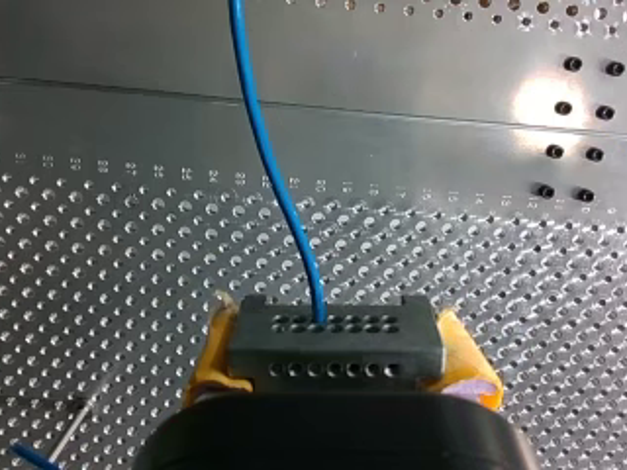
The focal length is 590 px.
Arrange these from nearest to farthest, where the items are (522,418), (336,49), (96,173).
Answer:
(336,49)
(96,173)
(522,418)

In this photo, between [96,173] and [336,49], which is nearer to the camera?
[336,49]

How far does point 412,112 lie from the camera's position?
1.388ft

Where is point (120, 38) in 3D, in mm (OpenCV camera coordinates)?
(-132, -134, 412)

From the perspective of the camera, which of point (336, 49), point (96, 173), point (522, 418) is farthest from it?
point (522, 418)

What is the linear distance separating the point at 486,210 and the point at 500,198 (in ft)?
0.043

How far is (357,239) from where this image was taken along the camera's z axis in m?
0.451

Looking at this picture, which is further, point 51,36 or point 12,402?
point 12,402

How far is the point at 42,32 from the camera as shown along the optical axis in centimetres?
41.2

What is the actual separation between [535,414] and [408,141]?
258 mm

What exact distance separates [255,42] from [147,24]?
74 mm

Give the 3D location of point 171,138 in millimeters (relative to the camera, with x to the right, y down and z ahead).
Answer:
(-103, -70, 431)

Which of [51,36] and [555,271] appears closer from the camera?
[51,36]

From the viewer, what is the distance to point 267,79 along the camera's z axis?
1.372 ft

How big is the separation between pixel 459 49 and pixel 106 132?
25.6 cm

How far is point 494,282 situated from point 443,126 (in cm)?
13.1

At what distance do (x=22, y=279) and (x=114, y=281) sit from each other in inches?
2.78

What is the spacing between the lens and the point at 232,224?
1.472 feet

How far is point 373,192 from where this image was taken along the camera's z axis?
1.445 feet

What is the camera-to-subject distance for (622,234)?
17.58 inches

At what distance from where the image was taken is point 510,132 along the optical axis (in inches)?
16.76

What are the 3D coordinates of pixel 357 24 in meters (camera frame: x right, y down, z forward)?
(0.030, -0.143, 0.407)

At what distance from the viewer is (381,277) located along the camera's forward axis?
1.507 ft
